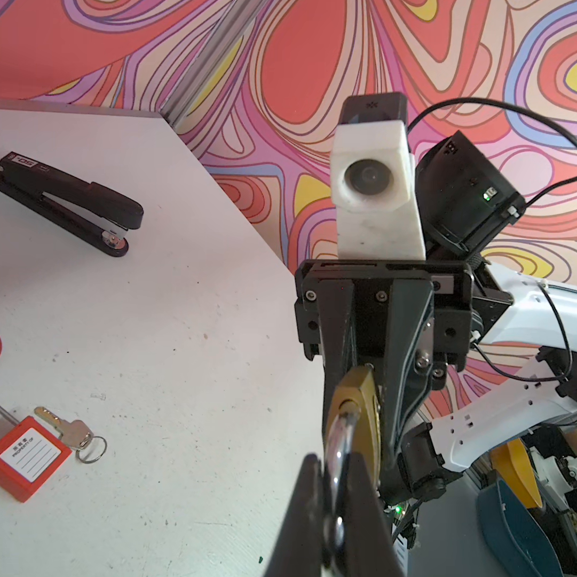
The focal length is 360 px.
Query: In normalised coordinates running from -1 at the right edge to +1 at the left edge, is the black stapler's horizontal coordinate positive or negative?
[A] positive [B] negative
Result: A
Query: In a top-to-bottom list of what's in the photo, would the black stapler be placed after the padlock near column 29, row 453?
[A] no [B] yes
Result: A
